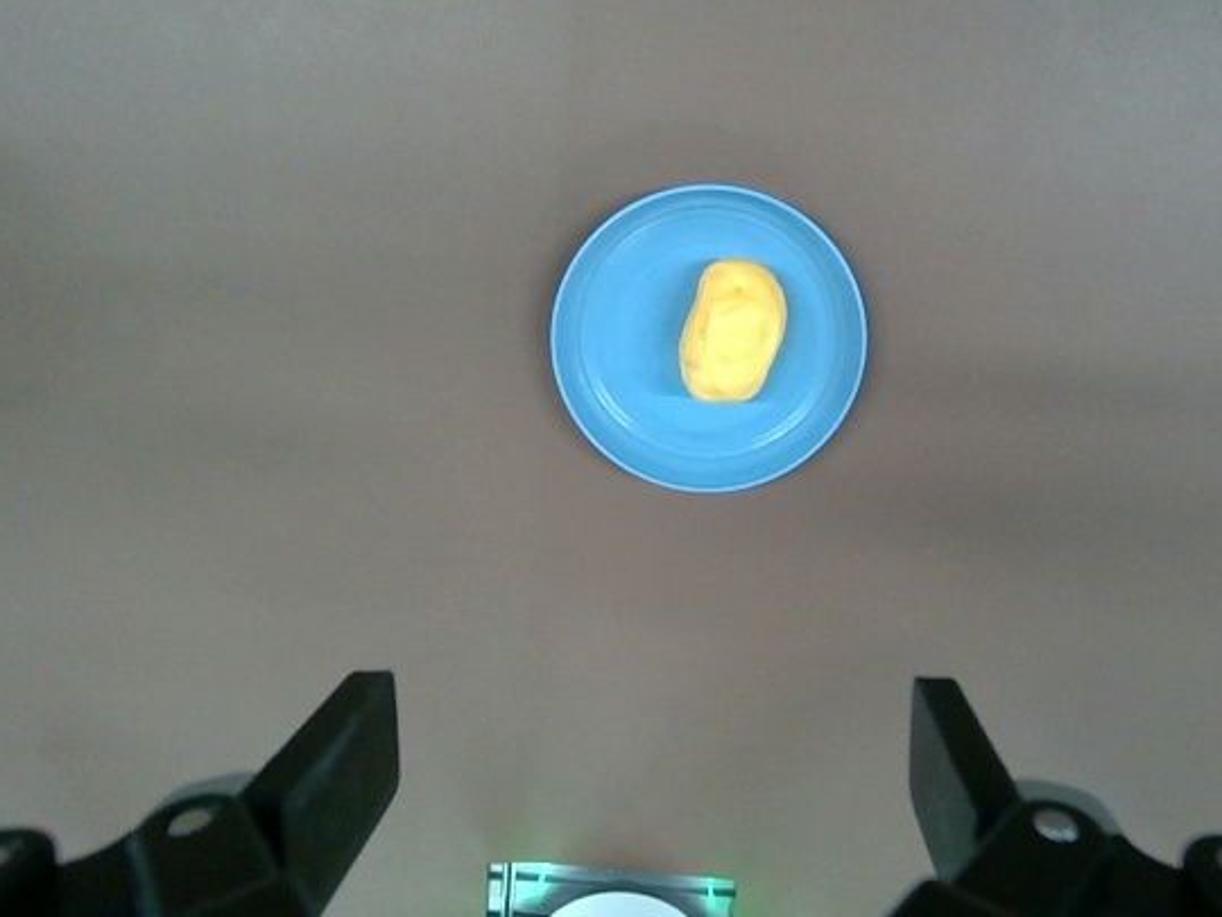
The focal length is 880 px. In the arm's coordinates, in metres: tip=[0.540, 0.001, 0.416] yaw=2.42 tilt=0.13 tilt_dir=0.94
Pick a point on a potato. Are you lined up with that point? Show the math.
Potato: at (732, 333)
Spot straight below the gripper: (688, 327)
Gap right in the image: about 0.025 m
Gap up in the image: about -0.002 m
Image right, in the arm's axes = (cos(yaw), sin(yaw)) = (cos(2.42), sin(2.42)) = (-0.751, 0.661)
Image up, in the arm's axes = (-sin(yaw), cos(yaw)) = (-0.661, -0.751)
Move = gap right * image right + gap up * image up = 0.025 * (-0.751, 0.661) + (-0.002) * (-0.661, -0.751) = (-0.017, 0.018) m
Goal = tip + move = (0.540, 0.001) + (-0.017, 0.018) = (0.523, 0.019) m
Length of the move = sqrt((-0.017)^2 + 0.018^2) = 0.025 m
Lined up (within 0.02 m)? 0.025 >= 0.02, so no
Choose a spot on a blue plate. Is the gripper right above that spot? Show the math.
Blue plate: at (627, 293)
Spot straight below the gripper: (688, 327)
Gap right in the image: about -0.039 m
Gap up in the image: about 0.017 m
Image right, in the arm's axes = (cos(yaw), sin(yaw)) = (cos(2.42), sin(2.42)) = (-0.751, 0.661)
Image up, in the arm's axes = (-sin(yaw), cos(yaw)) = (-0.661, -0.751)
Move = gap right * image right + gap up * image up = -0.039 * (-0.751, 0.661) + 0.017 * (-0.661, -0.751) = (0.018, -0.039) m
Goal = tip + move = (0.540, 0.001) + (0.018, -0.039) = (0.558, -0.038) m
Length of the move = sqrt(0.018^2 + (-0.039)^2) = 0.043 m
Lined up (within 0.02 m)? 0.043 >= 0.02, so no
